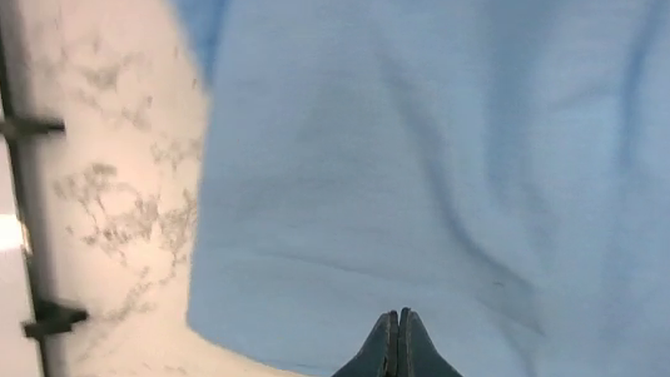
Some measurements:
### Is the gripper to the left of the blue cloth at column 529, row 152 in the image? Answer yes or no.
Yes

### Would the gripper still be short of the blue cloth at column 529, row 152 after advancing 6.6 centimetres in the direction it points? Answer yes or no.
Yes

